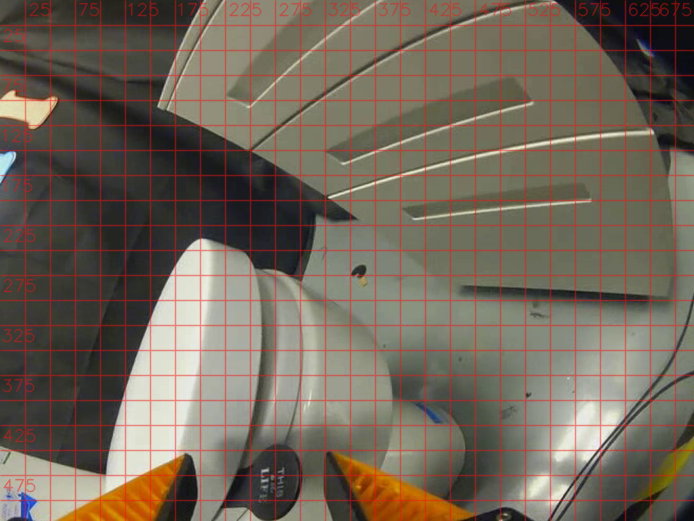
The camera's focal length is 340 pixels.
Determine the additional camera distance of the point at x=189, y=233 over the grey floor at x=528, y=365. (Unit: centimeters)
59 cm

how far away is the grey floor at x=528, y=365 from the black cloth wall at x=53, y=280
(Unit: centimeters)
131 cm

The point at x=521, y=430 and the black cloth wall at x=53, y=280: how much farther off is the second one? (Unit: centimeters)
32 cm

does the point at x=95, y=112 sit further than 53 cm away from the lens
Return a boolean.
True

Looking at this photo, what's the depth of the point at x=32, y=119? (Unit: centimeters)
74 cm

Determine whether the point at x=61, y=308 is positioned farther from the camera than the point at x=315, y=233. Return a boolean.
False

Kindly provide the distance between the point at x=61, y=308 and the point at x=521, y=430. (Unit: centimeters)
129 cm

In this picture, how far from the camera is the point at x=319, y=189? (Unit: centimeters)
48 cm

